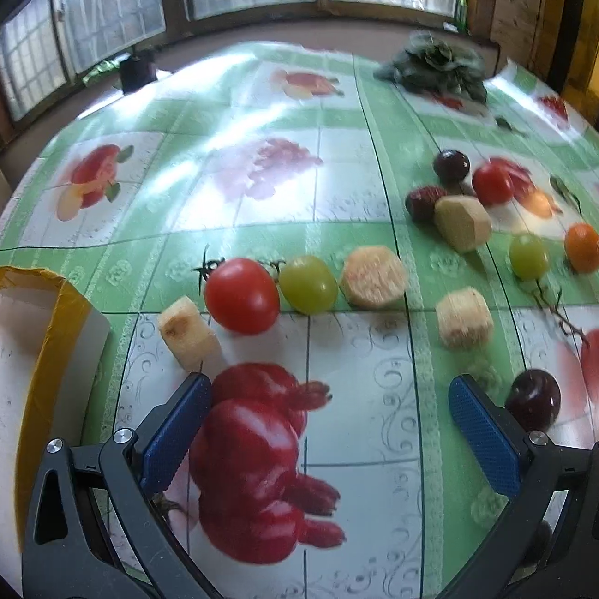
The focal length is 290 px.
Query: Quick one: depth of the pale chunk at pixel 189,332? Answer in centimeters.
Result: 10.1 centimeters
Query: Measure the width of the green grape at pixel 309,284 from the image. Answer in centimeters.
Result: 2.2 centimeters
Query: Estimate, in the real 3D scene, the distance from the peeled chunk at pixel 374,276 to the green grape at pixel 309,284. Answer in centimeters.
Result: 3.0 centimeters
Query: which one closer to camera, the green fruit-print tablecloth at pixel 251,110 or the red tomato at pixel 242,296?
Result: the red tomato
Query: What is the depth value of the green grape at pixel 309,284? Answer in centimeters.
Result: 11.9 centimeters
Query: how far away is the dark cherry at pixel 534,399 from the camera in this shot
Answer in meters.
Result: 0.087 meters
